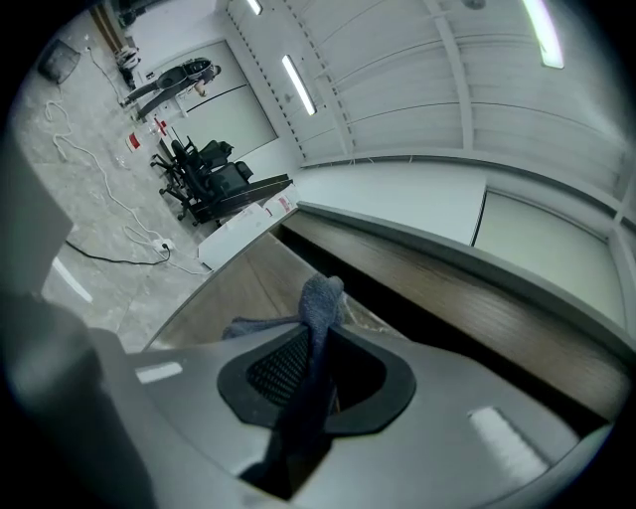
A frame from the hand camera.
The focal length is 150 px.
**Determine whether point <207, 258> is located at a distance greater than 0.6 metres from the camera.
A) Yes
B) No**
A

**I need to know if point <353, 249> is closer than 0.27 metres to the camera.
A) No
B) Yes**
B

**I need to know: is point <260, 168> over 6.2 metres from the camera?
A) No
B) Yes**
A

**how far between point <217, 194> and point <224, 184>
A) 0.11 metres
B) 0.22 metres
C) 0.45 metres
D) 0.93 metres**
B

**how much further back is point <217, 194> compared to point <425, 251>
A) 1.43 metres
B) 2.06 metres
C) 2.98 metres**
A

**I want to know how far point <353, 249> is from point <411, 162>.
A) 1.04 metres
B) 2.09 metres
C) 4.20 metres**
B

